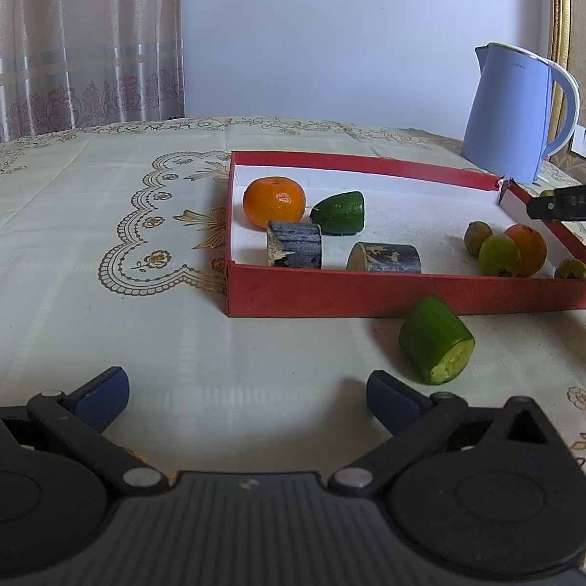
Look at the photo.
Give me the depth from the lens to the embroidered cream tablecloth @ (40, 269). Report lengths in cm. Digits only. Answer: 22
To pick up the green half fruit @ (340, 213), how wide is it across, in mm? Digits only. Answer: 39
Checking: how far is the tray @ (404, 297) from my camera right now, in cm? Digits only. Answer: 18
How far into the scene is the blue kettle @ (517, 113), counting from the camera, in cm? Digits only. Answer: 41
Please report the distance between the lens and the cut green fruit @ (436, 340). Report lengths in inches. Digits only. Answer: 6
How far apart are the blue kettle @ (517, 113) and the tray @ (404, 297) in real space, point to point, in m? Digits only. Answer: 0.50
